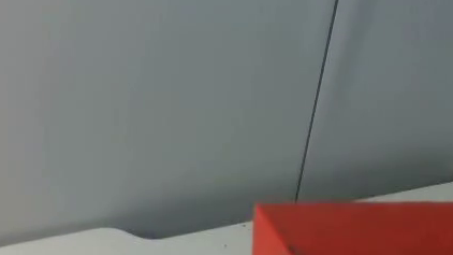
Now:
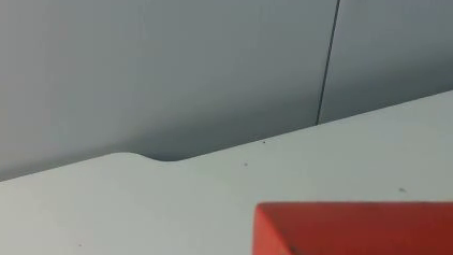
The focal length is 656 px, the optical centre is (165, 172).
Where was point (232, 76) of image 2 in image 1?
[217, 161]
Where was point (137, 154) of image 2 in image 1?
[123, 230]
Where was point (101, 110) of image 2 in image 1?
[91, 185]
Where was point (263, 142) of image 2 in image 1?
[244, 225]
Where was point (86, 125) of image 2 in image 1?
[75, 199]
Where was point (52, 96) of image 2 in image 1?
[45, 170]
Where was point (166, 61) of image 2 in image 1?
[156, 144]
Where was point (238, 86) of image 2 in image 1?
[223, 171]
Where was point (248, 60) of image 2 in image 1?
[233, 147]
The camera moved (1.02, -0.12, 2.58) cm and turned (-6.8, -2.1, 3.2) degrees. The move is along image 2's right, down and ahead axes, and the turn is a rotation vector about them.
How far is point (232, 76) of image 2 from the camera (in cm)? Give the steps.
Same point in image 1: (217, 161)
Lens distortion: small
Corrected for the turn = (217, 161) rotated by (6.8, 2.1, -3.2) degrees = (239, 79)
Shift in x = 239 - 232 = 7 px, too small to triangulate
Depth: about 64.3 cm
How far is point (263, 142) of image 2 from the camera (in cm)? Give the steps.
Same point in image 1: (244, 225)
Lens distortion: small
Corrected for the turn = (244, 225) rotated by (6.8, 2.1, -3.2) degrees = (269, 142)
Shift in x = 269 - 263 = 6 px, too small to triangulate
Depth: about 67.1 cm
